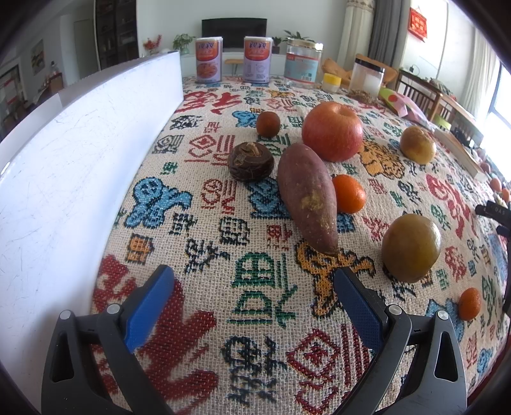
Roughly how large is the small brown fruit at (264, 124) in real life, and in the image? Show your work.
Physical size ≈ 2.8 cm
Endpoints: (255, 124), (280, 124)
Size in the image = 280 − 255 = 25 px
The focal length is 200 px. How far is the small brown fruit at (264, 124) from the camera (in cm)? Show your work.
Depth = focal length × physical size ÷ size in the image = 200 × 2.8 ÷ 25 = 22.4 cm
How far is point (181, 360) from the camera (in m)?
0.081
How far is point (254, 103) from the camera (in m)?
0.297
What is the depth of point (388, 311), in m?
0.062
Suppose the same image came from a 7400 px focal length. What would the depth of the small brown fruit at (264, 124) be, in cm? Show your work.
Depth = focal length × physical size ÷ size in the image = 7400 × 2.8 ÷ 25 = 828.8 cm
